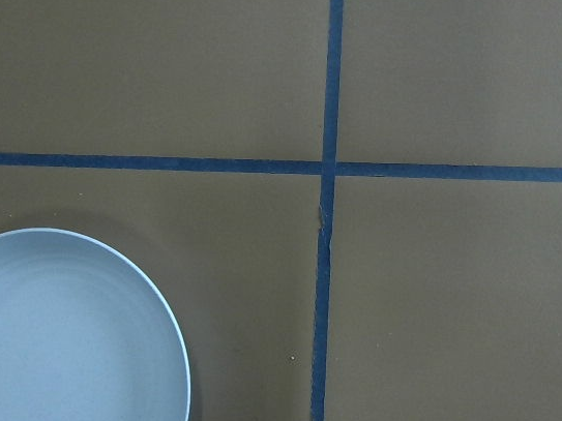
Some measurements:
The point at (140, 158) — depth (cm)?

37.7 centimeters.

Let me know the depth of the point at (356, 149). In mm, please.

355 millimeters.

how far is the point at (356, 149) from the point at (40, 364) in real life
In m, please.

0.296 meters.

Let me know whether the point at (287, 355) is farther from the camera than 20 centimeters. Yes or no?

Yes.

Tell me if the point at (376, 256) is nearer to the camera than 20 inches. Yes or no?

Yes.

